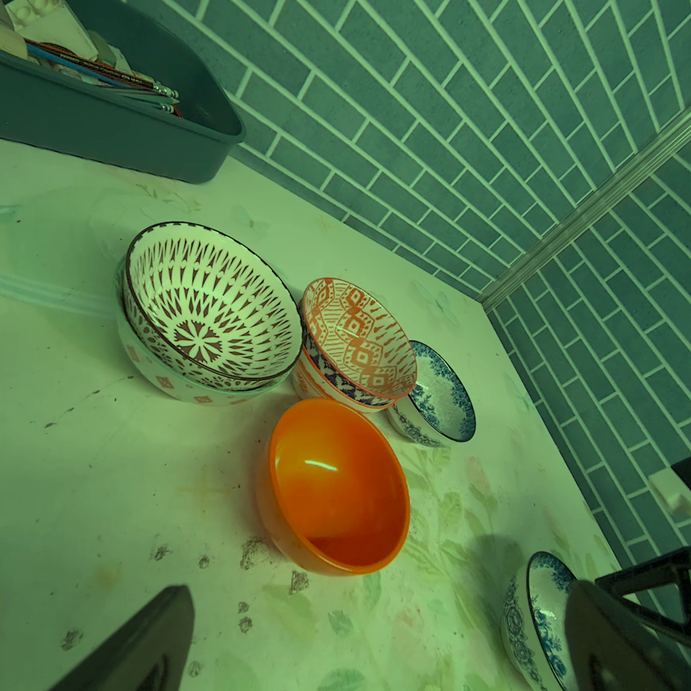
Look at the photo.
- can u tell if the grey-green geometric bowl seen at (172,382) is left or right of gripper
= left
